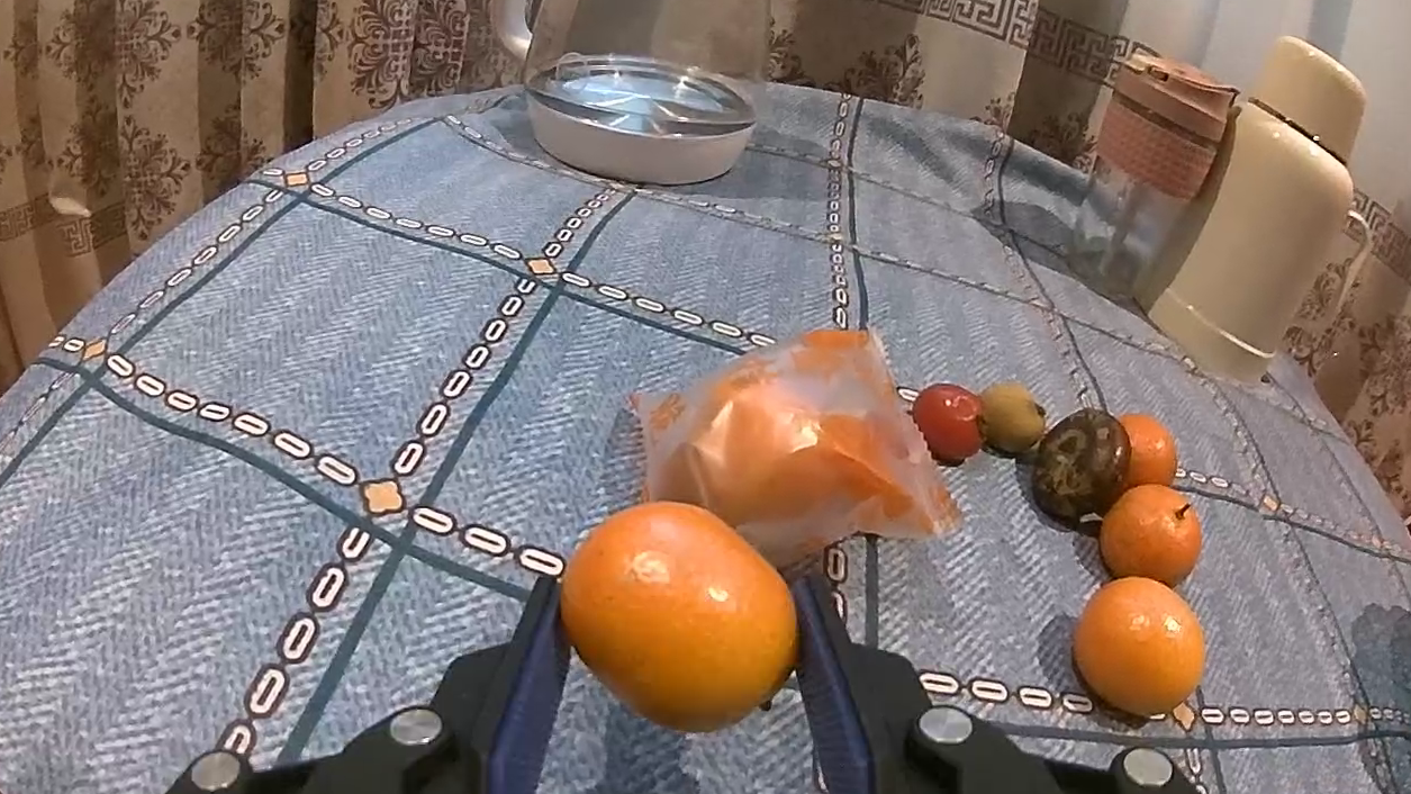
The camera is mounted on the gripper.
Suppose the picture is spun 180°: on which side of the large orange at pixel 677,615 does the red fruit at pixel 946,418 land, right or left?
left
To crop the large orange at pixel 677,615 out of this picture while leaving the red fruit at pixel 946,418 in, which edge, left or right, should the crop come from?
left
